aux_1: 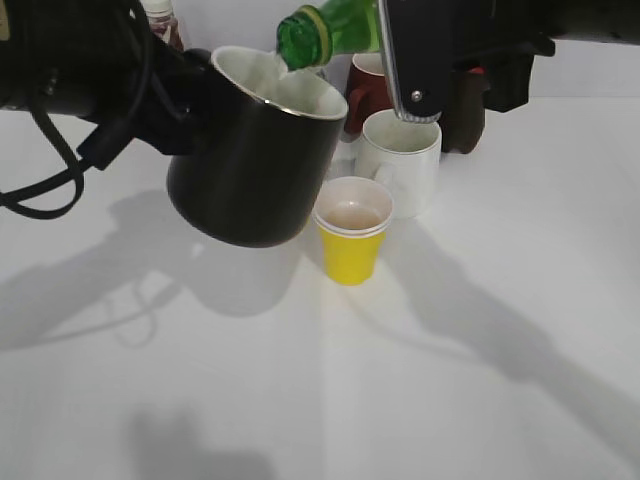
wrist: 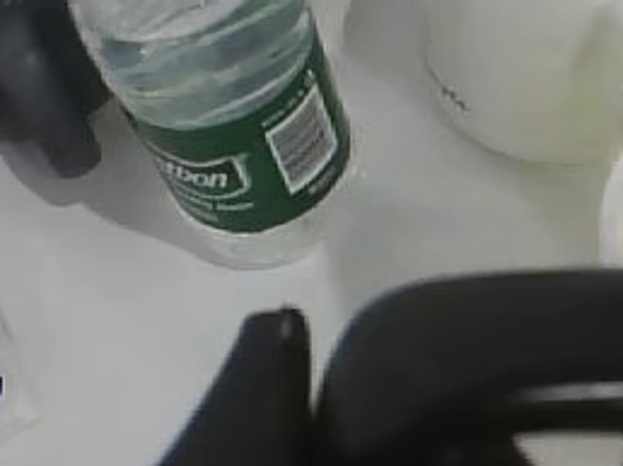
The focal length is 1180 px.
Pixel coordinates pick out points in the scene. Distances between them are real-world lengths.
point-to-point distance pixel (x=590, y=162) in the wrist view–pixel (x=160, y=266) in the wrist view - 5.4 inches
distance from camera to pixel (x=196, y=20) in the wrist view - 11.1 inches
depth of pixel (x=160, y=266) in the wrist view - 14.9 inches
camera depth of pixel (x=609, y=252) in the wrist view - 10.4 inches
